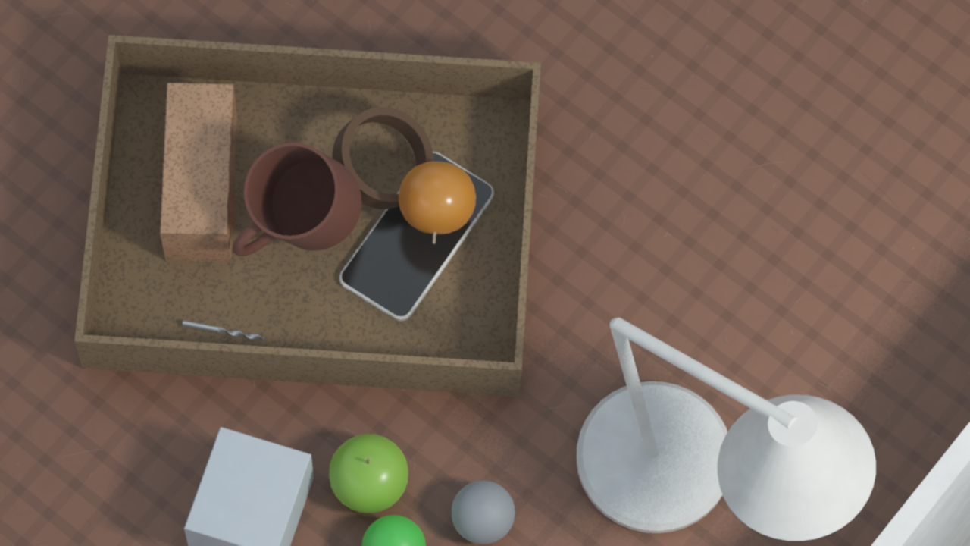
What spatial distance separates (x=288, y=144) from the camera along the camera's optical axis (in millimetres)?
3004

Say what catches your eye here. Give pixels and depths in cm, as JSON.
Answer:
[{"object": "ball", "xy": [483, 512], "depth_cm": 298.3}]

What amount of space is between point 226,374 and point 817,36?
65.1 cm

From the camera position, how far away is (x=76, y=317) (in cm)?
309.9

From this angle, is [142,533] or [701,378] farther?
[142,533]

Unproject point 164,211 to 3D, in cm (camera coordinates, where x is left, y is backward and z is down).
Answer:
(29.1, -305.6, -5.5)

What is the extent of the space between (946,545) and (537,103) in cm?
67.1

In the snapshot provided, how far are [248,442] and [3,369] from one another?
10.15 inches

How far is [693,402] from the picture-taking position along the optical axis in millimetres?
3062

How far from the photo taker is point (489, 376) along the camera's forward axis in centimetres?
303.1

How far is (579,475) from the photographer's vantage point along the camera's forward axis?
304.5cm

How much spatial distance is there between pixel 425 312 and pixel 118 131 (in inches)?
13.34

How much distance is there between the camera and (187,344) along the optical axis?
3.012 metres

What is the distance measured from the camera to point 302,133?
3.163 meters

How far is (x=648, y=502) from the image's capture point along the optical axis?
302.8cm

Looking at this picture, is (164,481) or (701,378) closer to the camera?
(701,378)

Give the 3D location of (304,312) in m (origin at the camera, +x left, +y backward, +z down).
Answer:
(0.166, -3.101, 0.037)
